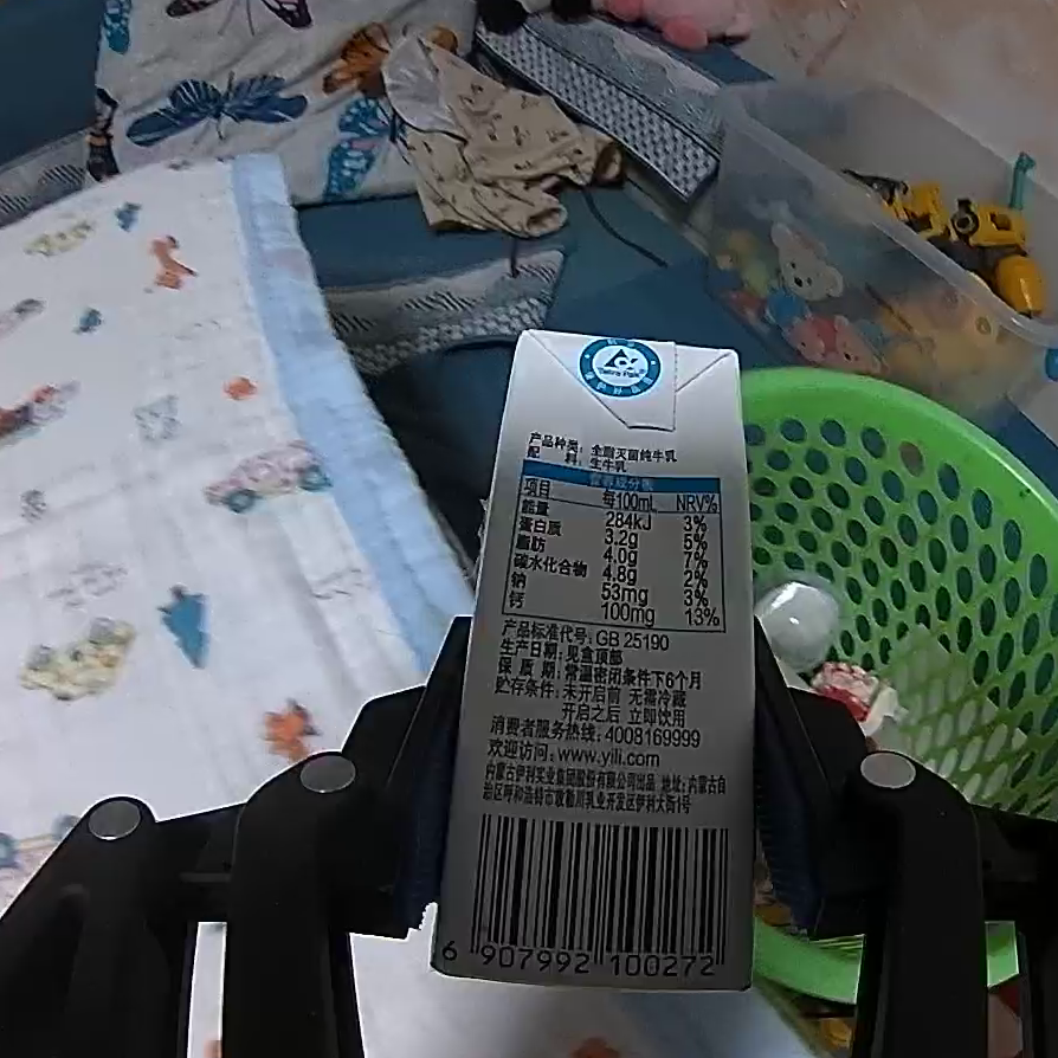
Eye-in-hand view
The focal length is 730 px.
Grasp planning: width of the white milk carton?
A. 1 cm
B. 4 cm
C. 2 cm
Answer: B
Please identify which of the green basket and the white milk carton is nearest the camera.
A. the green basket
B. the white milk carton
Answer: B
